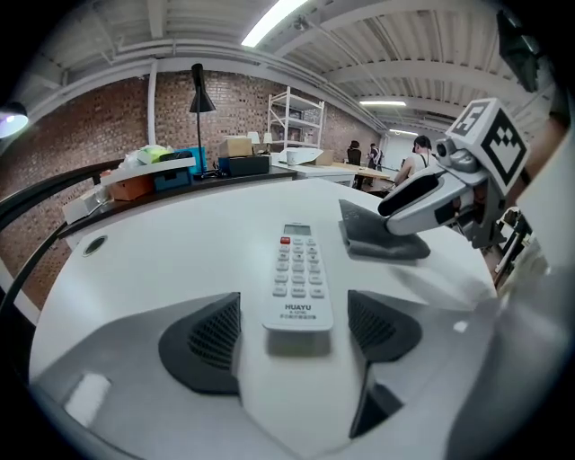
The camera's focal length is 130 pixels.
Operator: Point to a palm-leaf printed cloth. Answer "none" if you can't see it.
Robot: none
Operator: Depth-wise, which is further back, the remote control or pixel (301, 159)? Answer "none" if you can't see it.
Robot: Pixel (301, 159).
